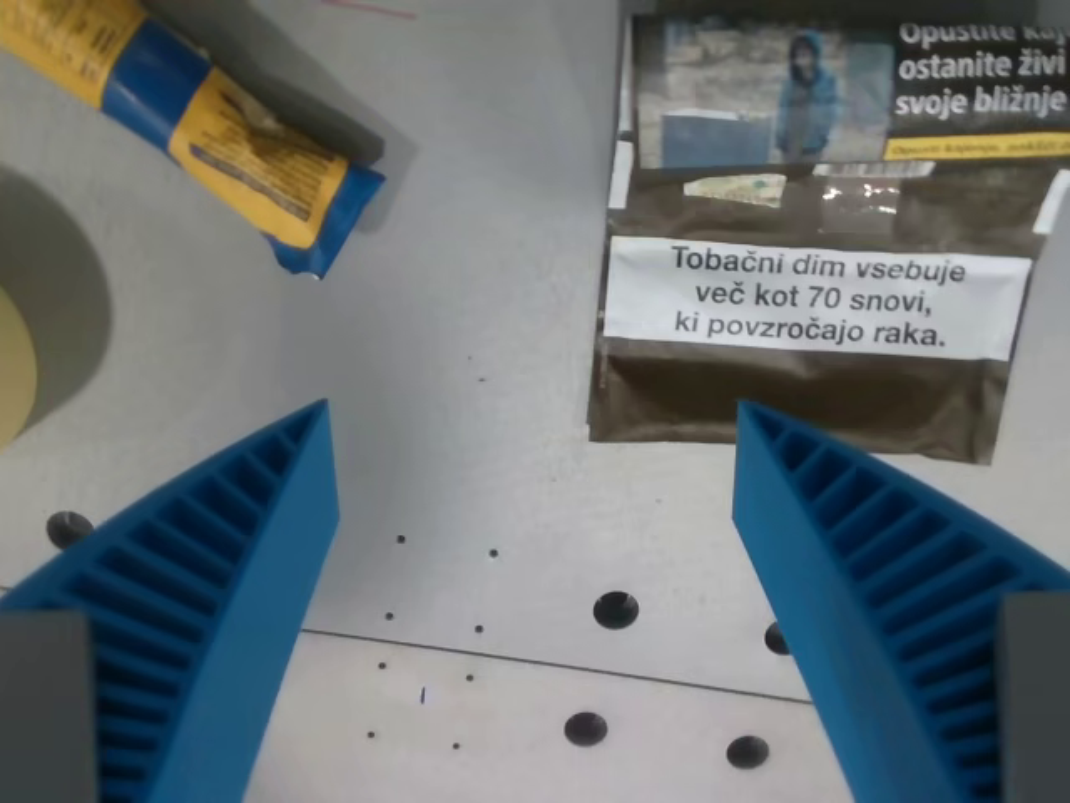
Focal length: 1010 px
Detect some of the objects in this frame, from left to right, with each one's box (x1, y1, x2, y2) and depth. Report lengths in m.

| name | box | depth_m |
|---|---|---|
| yellow and blue tube | [0, 0, 385, 278] | 0.302 |
| yellow tape roll | [0, 289, 37, 448] | 0.341 |
| brown tobacco pouch | [588, 161, 1065, 463] | 0.344 |

